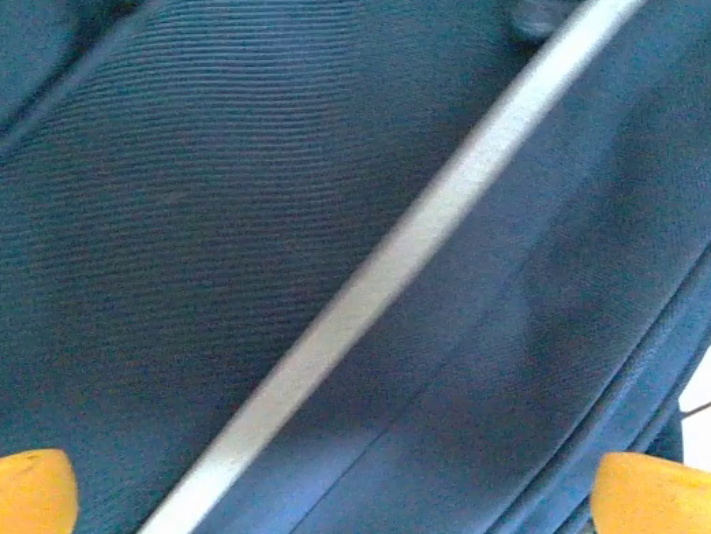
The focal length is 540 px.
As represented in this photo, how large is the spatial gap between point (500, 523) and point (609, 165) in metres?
0.10

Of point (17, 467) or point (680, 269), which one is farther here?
point (680, 269)

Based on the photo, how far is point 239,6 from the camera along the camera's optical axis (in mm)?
159

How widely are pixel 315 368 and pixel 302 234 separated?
3.8cm

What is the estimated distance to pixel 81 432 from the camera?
132 mm

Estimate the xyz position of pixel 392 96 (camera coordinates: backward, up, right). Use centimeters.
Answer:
(-16.4, 5.1, 1.1)

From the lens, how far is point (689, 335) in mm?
171

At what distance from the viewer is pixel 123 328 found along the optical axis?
13.9 centimetres

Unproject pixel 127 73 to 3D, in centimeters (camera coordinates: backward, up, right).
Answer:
(-15.0, 5.5, -6.4)

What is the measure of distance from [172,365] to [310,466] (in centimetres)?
4.4

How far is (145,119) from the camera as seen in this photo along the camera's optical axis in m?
0.15

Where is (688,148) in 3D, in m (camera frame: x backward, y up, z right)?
(-0.166, 0.035, 0.099)

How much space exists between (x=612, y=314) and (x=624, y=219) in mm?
29

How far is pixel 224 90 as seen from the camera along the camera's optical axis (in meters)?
0.15

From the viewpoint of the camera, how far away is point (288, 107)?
0.16 m

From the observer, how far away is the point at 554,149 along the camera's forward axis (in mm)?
152

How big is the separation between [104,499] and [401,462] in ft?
0.25

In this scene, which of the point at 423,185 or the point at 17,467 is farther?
the point at 423,185

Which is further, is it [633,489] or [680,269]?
[680,269]

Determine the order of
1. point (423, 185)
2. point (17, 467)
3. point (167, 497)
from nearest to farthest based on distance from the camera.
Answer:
1. point (17, 467)
2. point (167, 497)
3. point (423, 185)

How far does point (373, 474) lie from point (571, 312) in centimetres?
7.0

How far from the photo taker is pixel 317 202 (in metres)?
0.15

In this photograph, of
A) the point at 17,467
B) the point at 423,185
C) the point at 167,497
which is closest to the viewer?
the point at 17,467
